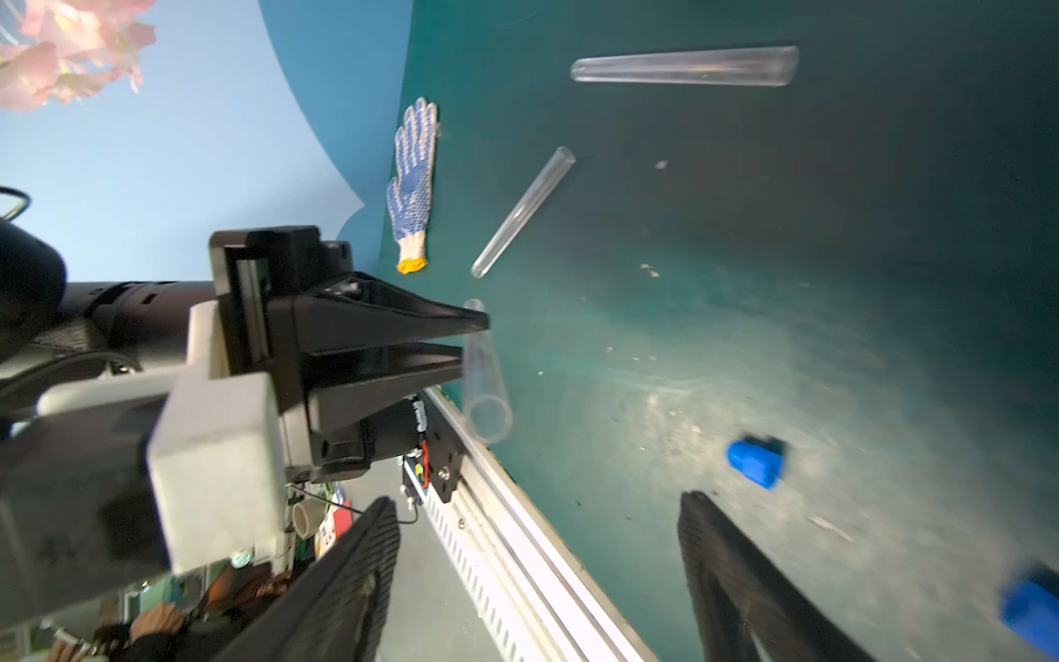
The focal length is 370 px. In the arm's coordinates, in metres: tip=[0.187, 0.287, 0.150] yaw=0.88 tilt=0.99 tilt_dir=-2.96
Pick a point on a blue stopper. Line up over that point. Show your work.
Blue stopper: at (752, 460)
Where the gripper would land: (741, 441)
Offset right in the image ≈ 0.007 m
Offset up in the image ≈ -0.006 m
Image right, in the arm's axes = (cos(yaw), sin(yaw)) = (cos(0.88), sin(0.88)) = (0.637, 0.771)
Image up, in the arm's axes = (-sin(yaw), cos(yaw)) = (-0.771, 0.637)
Move = offset right × image right + offset up × image up = 0.007 × (0.637, 0.771) + (-0.006) × (-0.771, 0.637) = (0.009, 0.002) m
Goal = tip + move = (0.187, 0.287) + (0.009, 0.002) = (0.196, 0.289) m
Length of the move = √(0.009² + 0.002²) = 0.009 m
Lined up to begin with (within 0.02 m)? 0.009 < 0.02, so yes
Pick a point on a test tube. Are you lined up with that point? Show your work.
Test tube: at (560, 161)
Where the gripper would land: (741, 441)
Offset right in the image ≈ -0.124 m
Offset up in the image ≈ 0.180 m
Image right, in the arm's axes = (cos(yaw), sin(yaw)) = (cos(0.88), sin(0.88)) = (0.637, 0.771)
Image up, in the arm's axes = (-sin(yaw), cos(yaw)) = (-0.771, 0.637)
Move = offset right × image right + offset up × image up = -0.124 × (0.637, 0.771) + 0.180 × (-0.771, 0.637) = (-0.218, 0.019) m
Goal = tip + move = (0.187, 0.287) + (-0.218, 0.019) = (-0.031, 0.306) m
Length of the move = √((-0.218)² + 0.019²) = 0.219 m
Lined up (within 0.02 m)? 0.219 ≥ 0.02, so no
